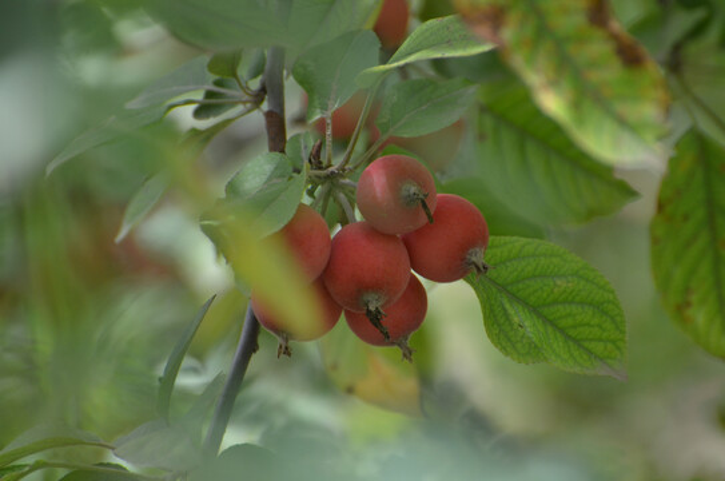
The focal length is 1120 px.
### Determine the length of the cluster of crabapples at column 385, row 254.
Best guess, 0.059 m.

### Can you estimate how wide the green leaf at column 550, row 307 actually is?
My estimate is 0.034 m.

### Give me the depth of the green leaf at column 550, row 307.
Estimated at 0.321 m.

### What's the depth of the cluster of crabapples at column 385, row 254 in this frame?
0.286 m or so.

